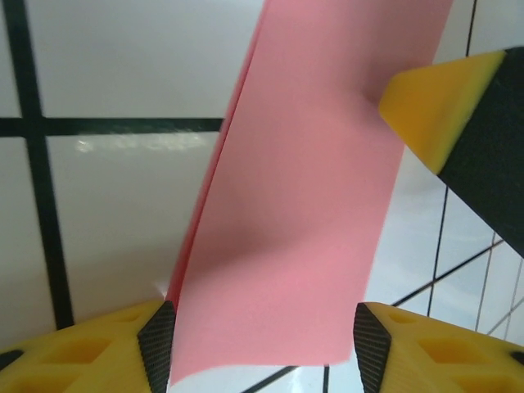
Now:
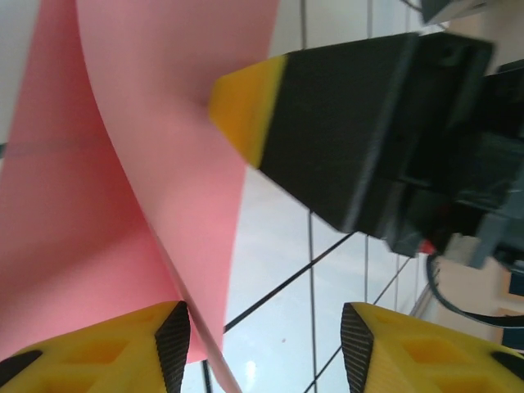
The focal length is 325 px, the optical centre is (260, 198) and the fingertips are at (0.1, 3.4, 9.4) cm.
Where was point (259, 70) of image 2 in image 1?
[459, 66]
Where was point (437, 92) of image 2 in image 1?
out of view
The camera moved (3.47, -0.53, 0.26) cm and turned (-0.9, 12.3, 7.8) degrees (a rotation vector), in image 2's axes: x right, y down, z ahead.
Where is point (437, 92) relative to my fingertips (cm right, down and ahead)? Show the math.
Match in image 1: out of view, so can't triangulate
Estimated depth ~ 9.4 cm
Right of the camera = (x - centre x) * depth / focal length = (437 - 260) * 9.4 / 325 = 5.1 cm
Down from the camera = (y - centre y) * depth / focal length = (92 - 198) * 9.4 / 325 = -3.1 cm
Offset = (right, down, depth) - fingertips = (5.1, -3.1, 9.4) - (0.1, 3.4, 9.4) = (5.0, -6.5, 0.0) cm
Between the fingers? no
